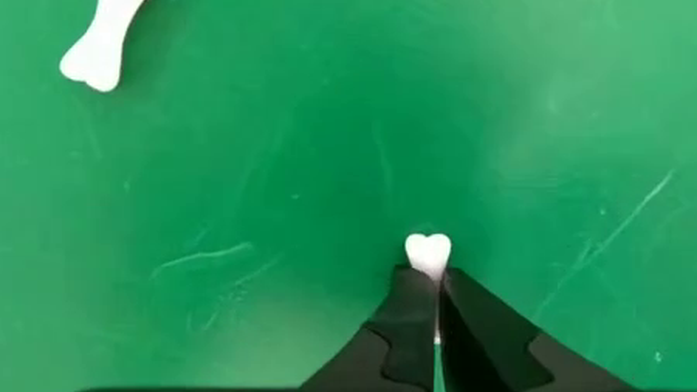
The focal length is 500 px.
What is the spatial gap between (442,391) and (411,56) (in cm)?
6.9

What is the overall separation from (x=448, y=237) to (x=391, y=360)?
0.039 meters

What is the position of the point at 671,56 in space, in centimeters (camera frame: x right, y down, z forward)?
(6.1, -2.6, 9.0)

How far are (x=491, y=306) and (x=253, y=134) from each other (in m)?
0.052

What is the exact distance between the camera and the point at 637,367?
107mm

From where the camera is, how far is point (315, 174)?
9.5cm

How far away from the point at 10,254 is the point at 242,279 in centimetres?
4.2

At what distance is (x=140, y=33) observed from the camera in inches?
3.46

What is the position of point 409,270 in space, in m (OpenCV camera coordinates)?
(0.012, 0.015, 0.099)

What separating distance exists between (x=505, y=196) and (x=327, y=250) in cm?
3.6

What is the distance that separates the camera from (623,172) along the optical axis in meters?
0.096

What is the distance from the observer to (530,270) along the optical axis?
0.101m

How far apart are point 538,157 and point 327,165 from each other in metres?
0.041

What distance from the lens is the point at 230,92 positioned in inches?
3.56

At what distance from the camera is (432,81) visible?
9.1cm

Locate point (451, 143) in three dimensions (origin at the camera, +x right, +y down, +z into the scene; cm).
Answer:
(2.0, -1.0, 9.4)

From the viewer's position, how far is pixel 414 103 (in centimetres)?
9.2

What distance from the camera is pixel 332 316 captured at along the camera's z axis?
0.102m
